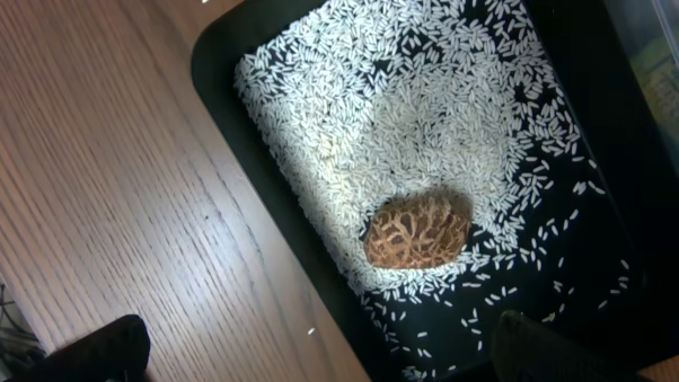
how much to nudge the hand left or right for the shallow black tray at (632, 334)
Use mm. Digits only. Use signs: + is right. +192
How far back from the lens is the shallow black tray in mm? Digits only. 223
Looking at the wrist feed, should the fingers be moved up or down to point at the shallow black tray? down
